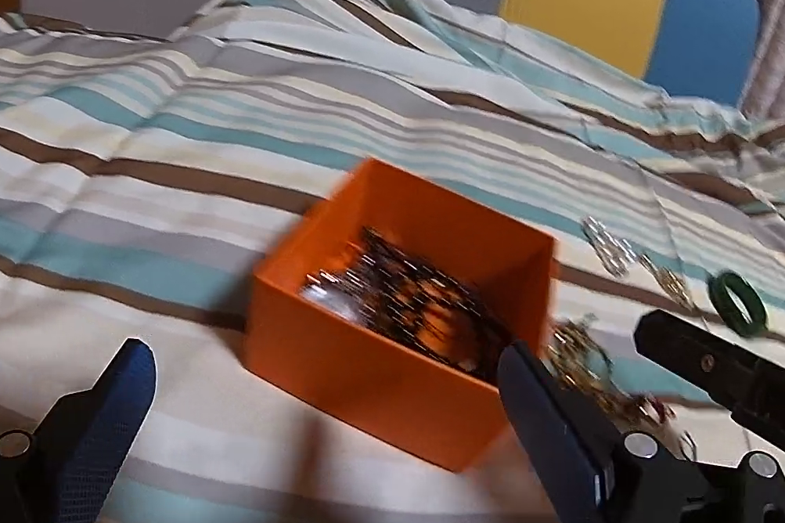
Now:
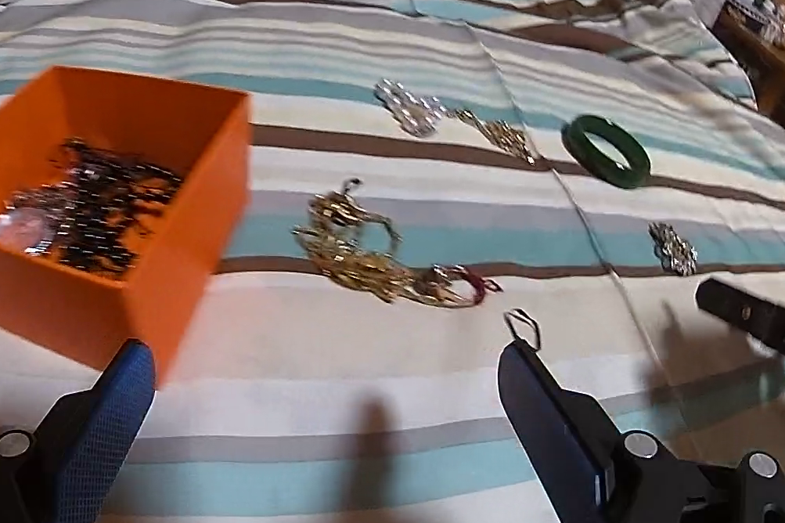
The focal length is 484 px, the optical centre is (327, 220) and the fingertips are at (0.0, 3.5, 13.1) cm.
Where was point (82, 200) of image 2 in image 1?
[383, 291]
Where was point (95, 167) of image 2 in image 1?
[387, 261]
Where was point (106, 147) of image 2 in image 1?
[395, 243]
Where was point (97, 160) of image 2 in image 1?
[389, 255]
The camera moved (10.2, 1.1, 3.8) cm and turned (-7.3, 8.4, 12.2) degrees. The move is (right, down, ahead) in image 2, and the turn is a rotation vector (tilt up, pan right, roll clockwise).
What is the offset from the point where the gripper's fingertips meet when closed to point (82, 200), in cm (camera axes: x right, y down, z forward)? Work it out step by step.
Match in image 1: (383, 291)
Lens distortion: too large to triangulate
Estimated depth ≈ 18.9 cm
Right of the camera ≈ -10.5 cm
Down from the camera ≈ -0.9 cm
Offset = (right, down, depth) − fingertips = (-10.5, -0.9, 18.9) − (0.0, 3.5, 13.1) = (-10.5, -4.4, 5.8) cm
Would the fingertips close on that exact spot? no
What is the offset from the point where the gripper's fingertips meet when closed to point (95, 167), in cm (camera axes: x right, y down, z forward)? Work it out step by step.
Match in image 1: (387, 261)
Lens distortion: too large to triangulate
Estimated depth ≈ 20.1 cm
Right of the camera ≈ -10.6 cm
Down from the camera ≈ -2.4 cm
Offset = (right, down, depth) − fingertips = (-10.6, -2.4, 20.1) − (0.0, 3.5, 13.1) = (-10.6, -5.9, 7.0) cm
Would the fingertips close on that exact spot? no
